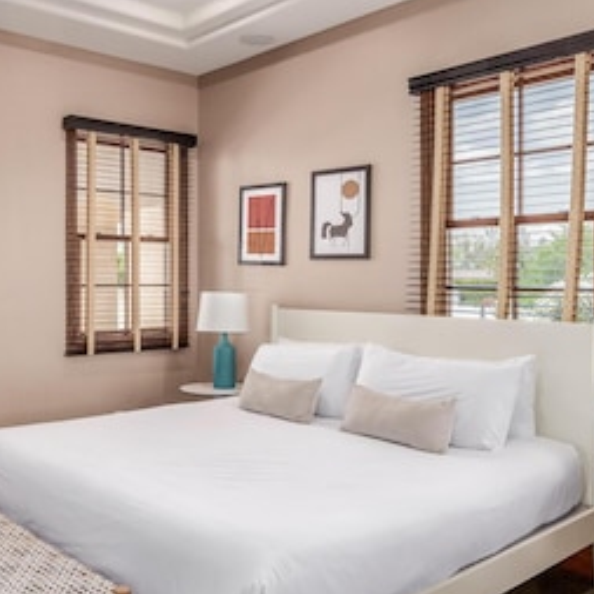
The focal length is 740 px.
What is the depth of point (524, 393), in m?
3.201
